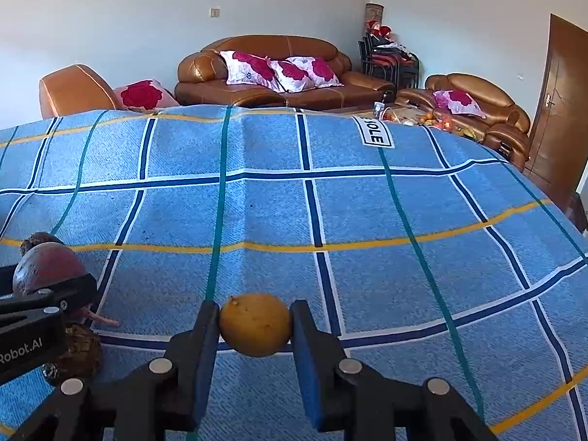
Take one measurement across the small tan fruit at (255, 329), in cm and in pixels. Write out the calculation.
True span ~ 2.4 cm
Edges: (255, 292), (255, 356)
Apparent span = 356 - 292 = 64 px
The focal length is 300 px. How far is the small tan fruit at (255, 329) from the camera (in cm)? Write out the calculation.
Depth = focal length * true span / apparent span = 300 * 2.4 / 64 = 11.2 cm
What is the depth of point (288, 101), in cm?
207.9
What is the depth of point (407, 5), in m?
2.681
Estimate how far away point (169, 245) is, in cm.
22.0
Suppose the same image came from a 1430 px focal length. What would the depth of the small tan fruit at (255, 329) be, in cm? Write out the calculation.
Depth = focal length * true span / apparent span = 1430 * 2.4 / 64 = 53.6 cm
